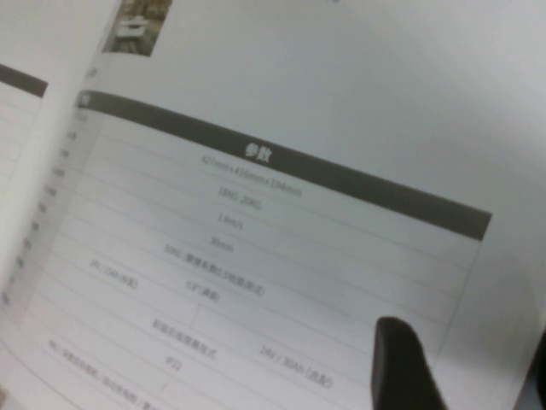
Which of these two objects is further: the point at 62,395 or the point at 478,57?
the point at 62,395

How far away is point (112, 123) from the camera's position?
0.20 m

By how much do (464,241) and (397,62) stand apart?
0.06 m

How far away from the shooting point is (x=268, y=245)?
160 mm

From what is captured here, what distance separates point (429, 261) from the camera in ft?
0.46

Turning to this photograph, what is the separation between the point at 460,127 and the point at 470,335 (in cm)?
5.6

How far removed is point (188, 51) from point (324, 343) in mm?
114

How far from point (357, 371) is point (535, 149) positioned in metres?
0.08

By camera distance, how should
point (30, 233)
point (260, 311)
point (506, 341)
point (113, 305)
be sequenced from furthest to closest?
point (30, 233), point (113, 305), point (260, 311), point (506, 341)

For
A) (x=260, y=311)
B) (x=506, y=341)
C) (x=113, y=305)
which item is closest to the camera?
(x=506, y=341)

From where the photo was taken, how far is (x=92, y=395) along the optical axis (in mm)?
178

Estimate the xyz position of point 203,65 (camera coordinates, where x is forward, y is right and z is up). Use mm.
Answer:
(184, -24, 54)

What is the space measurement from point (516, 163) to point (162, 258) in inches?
4.41

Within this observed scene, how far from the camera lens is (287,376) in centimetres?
15.0

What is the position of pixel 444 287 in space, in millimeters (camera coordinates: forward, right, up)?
(138, 46, -19)

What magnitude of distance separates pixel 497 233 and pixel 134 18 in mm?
160

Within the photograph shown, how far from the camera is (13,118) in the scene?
0.24 meters

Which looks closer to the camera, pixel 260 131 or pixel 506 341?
pixel 506 341

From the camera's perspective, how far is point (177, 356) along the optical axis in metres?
0.17

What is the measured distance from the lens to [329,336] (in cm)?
14.7

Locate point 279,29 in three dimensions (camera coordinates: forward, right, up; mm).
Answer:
(173, 3, 62)

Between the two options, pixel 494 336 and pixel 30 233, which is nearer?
pixel 494 336

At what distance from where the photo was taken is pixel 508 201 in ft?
0.45
